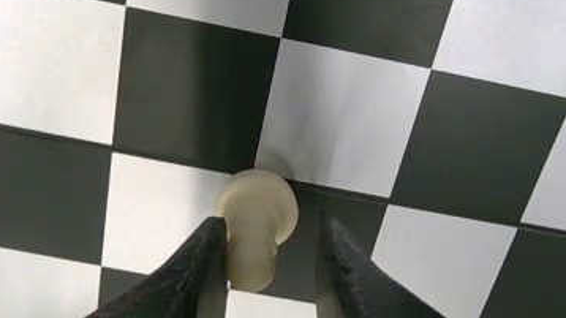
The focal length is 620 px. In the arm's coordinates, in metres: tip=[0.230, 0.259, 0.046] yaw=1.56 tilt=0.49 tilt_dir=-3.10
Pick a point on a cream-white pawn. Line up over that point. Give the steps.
Cream-white pawn: at (258, 204)
Spot straight below the gripper: (272, 230)
Gap right in the image ≈ -0.003 m
Gap up in the image ≈ 0.007 m
Image right, in the arm's axes = (cos(yaw), sin(yaw)) = (cos(1.56), sin(1.56)) = (0.011, 1.000)
Image up, in the arm's axes = (-sin(yaw), cos(yaw)) = (-1.000, 0.011)
Move = gap right · image right + gap up · image up = -0.003 · (0.011, 1.000) + 0.007 · (-1.000, 0.011) = (-0.007, -0.003) m
Goal = tip + move = (0.230, 0.259) + (-0.007, -0.003) = (0.223, 0.256) m
Length of the move = √((-0.007)² + (-0.003)²) = 0.008 m
Already lined up (within 0.02 m)? 0.008 < 0.02, so yes
